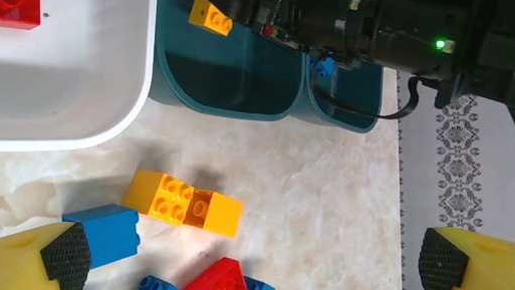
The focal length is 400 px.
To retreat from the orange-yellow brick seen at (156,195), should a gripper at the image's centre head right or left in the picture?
right
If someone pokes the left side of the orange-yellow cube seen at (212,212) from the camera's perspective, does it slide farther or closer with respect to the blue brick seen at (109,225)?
farther
